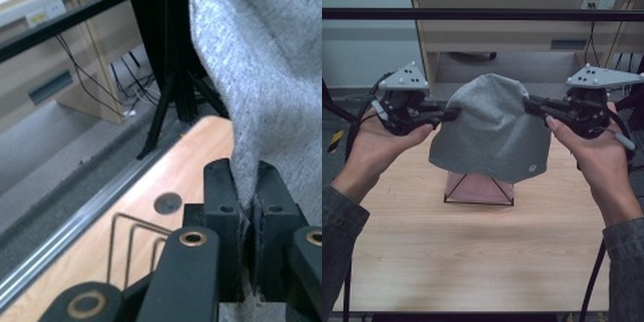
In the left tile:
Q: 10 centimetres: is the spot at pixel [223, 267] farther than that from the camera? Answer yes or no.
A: No.
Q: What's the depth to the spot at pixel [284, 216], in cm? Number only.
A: 7.6
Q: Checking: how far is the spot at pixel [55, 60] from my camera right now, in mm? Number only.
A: 1480
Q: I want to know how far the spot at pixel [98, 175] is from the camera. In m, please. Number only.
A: 1.576
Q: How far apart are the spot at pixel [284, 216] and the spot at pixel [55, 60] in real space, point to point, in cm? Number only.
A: 154.6
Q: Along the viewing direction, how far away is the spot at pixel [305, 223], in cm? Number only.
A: 7.7
